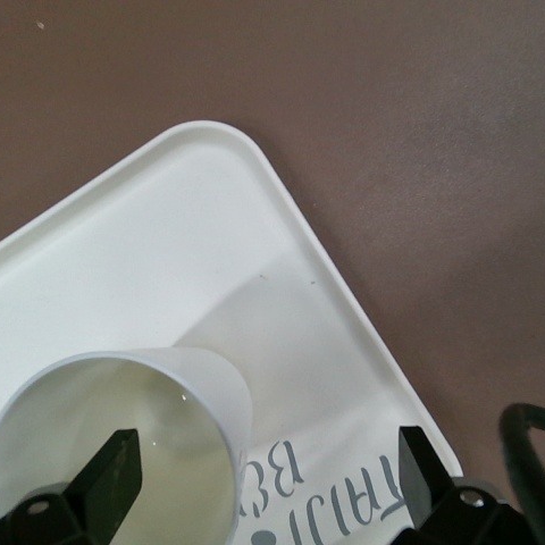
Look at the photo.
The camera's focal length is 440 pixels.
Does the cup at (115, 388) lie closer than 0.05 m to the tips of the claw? Nope.
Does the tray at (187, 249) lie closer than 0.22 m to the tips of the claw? Yep.
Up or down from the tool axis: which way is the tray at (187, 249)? Up.
